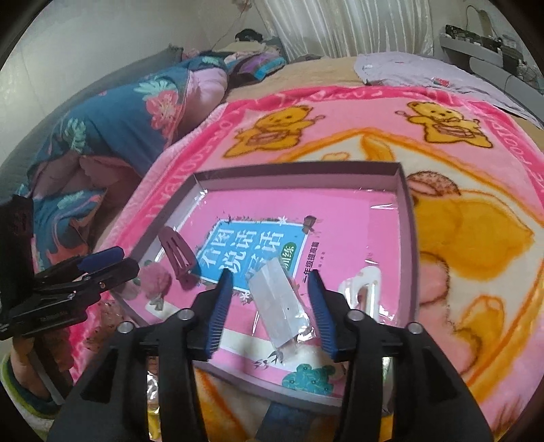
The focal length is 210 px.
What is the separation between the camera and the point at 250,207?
27.0 centimetres

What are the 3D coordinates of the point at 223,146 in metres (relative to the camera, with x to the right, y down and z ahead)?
(-0.105, -0.172, 0.438)

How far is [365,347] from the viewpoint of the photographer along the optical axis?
0.057 m

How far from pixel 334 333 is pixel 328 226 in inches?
5.80

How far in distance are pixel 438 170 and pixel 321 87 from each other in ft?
1.383

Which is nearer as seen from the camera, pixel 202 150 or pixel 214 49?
pixel 202 150

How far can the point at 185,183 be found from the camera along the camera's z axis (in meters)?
0.307

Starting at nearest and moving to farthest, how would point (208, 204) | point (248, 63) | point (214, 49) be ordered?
1. point (208, 204)
2. point (248, 63)
3. point (214, 49)

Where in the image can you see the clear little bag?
[279, 308]

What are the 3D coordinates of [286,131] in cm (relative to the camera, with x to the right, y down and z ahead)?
(3.3, -18.2, 38.7)

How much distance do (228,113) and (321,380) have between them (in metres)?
0.609

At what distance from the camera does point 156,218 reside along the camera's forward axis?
26.7cm

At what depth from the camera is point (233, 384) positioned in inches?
4.05

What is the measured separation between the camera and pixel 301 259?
7.47 inches

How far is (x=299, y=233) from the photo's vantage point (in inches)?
8.33

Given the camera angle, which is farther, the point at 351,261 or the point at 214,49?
the point at 214,49

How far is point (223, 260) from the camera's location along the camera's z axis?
21.9 centimetres

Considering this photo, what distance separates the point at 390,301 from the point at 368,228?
78 mm
